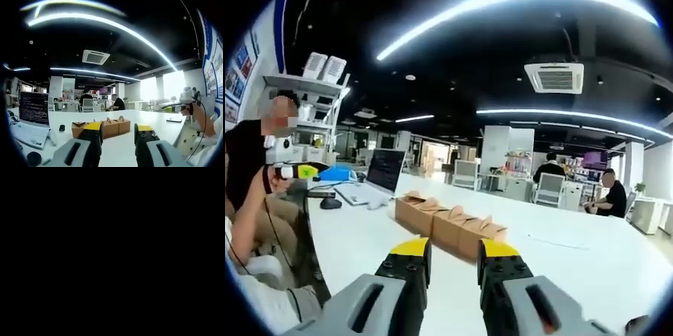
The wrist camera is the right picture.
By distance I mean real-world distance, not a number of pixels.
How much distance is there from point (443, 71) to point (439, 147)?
2.742 meters

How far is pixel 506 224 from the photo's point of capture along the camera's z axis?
2.028 ft

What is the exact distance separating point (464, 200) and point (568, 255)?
70.8 centimetres

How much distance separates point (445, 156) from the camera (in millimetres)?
5196

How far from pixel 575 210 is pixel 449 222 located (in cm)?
312.9

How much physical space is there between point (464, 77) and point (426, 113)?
2.305m

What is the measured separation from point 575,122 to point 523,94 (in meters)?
2.398

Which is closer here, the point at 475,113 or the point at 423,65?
the point at 423,65

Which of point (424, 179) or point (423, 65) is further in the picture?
point (423, 65)

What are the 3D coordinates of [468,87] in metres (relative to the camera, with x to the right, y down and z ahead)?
(0.450, -1.902, 3.374)

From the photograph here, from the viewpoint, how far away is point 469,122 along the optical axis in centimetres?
524.6

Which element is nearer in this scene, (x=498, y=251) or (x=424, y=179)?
(x=498, y=251)

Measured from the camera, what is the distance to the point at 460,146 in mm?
5183

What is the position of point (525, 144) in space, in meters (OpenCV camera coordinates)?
(2.094, -0.630, 3.891)

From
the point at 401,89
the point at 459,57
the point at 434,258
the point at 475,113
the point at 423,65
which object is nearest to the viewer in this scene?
the point at 434,258

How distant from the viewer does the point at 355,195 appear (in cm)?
69.6

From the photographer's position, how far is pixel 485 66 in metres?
2.413

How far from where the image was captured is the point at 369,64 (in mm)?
2462

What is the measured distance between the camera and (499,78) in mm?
2726

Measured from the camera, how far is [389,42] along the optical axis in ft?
6.090

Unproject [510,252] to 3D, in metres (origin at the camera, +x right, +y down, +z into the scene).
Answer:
(0.043, 0.060, 0.094)

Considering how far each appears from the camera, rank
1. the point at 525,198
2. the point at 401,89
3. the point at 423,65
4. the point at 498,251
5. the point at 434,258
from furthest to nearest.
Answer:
the point at 401,89
the point at 525,198
the point at 423,65
the point at 434,258
the point at 498,251

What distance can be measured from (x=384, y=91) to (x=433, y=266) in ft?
15.414
